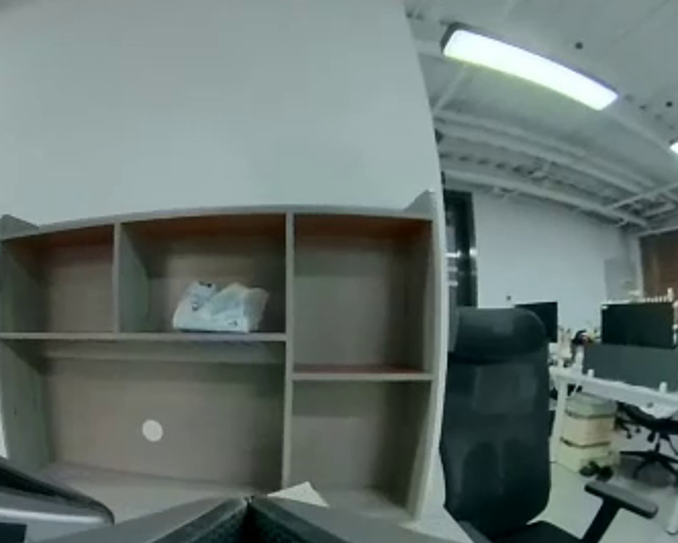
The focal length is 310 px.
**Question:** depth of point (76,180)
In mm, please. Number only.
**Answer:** 578

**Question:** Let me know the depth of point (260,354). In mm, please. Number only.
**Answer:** 592

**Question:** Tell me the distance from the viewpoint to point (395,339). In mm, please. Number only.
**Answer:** 655

